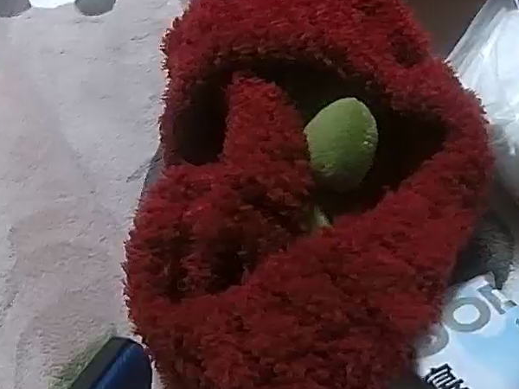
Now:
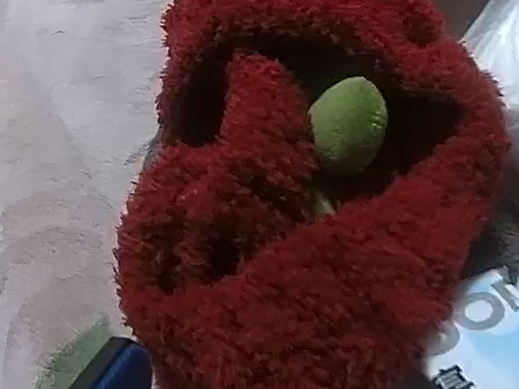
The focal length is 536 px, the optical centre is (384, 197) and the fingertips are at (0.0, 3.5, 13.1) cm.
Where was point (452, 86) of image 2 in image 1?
[439, 104]
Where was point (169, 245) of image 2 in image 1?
[177, 259]
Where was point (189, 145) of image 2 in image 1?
[193, 164]
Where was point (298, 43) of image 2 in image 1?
[294, 66]
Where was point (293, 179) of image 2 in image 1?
[292, 195]
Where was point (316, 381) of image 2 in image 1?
[318, 381]
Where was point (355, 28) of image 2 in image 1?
[347, 52]
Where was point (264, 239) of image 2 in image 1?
[267, 251]
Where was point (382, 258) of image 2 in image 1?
[377, 267]
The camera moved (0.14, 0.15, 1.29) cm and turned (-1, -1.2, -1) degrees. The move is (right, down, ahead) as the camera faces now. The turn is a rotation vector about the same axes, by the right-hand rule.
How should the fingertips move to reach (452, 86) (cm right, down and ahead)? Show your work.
In image 1: (439, 104)
Lens distortion: too large to triangulate
Estimated depth: about 17.3 cm
Right of the camera: about 2.3 cm
Down from the camera: about -3.7 cm
Offset = (right, down, depth) - fingertips = (2.3, -3.7, 17.3) - (0.0, 3.5, 13.1) = (2.3, -7.2, 4.2) cm
Between the fingers? no
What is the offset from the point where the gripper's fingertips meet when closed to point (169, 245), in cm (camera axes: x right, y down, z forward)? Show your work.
In image 1: (177, 259)
Lens distortion: significant, but it mostly cancels in the depth
With the camera's turn undone = (177, 259) rotated by (1, 1.2, 1) degrees = (189, 246)
Disparity in x = 189 - 169 = 20 px
Pixels from centre = 189 - 384 = -195 px
Depth = (focal length * move right - pixels from centre * move ahead) / disparity = (536 * 0.14 - (-195) * 1.29) / 20 = (75.04 - (-251.55)) / 20 = 326.59 / 20 = 16.3 cm
Right of the camera: about -7.0 cm
Down from the camera: about 1.6 cm
Offset = (right, down, depth) - fingertips = (-7.0, 1.6, 16.3) - (0.0, 3.5, 13.1) = (-7.0, -1.9, 3.2) cm
Between the fingers? no
